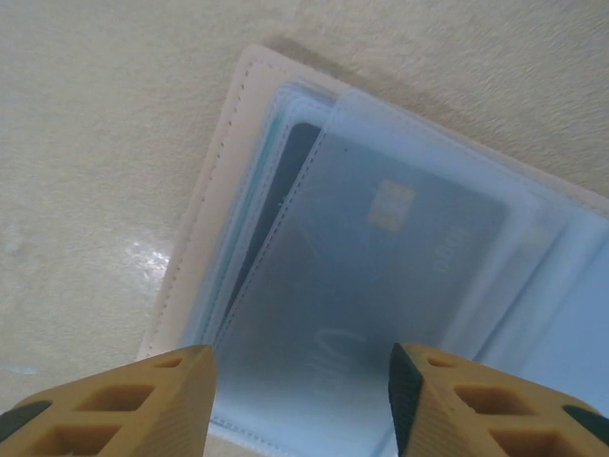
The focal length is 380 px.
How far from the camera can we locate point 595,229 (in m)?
0.089

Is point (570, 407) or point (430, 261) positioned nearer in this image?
point (570, 407)

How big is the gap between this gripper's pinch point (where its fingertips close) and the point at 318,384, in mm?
11

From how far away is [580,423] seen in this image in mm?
59

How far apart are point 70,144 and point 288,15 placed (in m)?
0.070

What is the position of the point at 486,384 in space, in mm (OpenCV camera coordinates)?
(35, 30, 71)

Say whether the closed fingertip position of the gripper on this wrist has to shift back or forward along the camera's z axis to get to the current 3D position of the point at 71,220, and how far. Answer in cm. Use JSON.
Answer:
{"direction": "forward", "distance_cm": 1.7}

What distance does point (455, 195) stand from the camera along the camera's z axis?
8.8cm

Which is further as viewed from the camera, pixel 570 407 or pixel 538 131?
pixel 538 131

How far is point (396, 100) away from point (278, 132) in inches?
1.21

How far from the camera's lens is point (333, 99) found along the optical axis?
91mm

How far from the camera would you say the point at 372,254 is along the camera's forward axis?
3.58 inches

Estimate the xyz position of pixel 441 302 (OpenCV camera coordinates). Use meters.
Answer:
(0.035, 0.019, 0.093)

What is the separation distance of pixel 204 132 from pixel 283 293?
0.048 metres

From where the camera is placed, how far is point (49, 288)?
11.7 cm

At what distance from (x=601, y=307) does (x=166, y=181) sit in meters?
0.119

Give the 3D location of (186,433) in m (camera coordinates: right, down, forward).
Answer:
(-0.023, 0.041, 0.074)

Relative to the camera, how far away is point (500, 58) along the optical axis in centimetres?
8.8

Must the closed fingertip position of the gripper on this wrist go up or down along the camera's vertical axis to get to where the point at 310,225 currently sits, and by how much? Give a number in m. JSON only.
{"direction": "up", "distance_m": 0.034}

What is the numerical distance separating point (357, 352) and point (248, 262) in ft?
0.120

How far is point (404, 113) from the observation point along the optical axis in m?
0.093

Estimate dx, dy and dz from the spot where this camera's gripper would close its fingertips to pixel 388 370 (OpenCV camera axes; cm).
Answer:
(2.2, 0.4, 0.4)

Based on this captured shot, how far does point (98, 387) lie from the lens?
70mm

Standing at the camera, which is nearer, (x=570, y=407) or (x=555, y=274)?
(x=570, y=407)

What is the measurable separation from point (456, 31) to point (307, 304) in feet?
0.246
